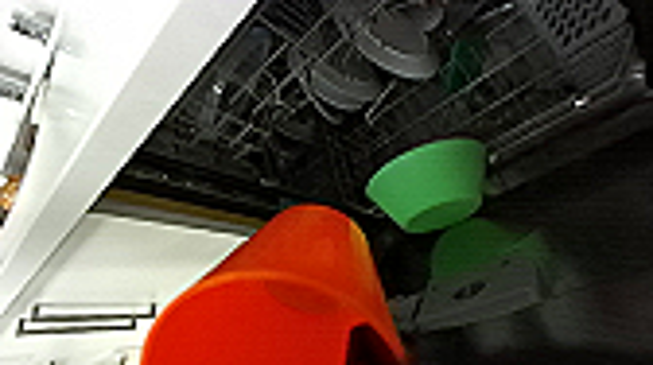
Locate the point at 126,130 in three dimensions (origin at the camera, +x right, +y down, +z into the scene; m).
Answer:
(-0.159, -0.042, 0.281)

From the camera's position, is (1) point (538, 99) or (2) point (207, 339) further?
(1) point (538, 99)

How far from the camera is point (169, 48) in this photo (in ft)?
0.729

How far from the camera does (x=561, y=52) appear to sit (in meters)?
0.460

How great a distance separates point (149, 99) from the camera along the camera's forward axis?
25.7 centimetres

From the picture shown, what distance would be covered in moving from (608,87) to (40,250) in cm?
77.5

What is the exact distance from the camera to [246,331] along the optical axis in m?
0.127

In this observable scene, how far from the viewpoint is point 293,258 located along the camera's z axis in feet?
0.371

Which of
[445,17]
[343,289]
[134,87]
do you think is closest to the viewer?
[343,289]

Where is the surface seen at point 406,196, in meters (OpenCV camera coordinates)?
(0.121, 0.021, 0.528)

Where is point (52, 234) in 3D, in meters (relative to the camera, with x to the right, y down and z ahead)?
(-0.319, 0.062, 0.409)

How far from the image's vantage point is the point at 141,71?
0.234 meters

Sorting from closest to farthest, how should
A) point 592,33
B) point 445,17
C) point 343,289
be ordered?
point 343,289 < point 592,33 < point 445,17

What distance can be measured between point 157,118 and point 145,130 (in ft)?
0.062

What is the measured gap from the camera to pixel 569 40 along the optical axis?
1.492 feet

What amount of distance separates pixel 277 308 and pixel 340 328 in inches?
1.00

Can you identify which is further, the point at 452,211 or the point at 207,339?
the point at 452,211

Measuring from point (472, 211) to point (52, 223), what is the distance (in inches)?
22.03

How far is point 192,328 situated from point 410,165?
439 mm

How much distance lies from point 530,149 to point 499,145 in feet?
0.211

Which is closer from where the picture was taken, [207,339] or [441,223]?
[207,339]

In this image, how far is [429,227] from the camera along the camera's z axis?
55.7cm

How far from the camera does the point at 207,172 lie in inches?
21.80
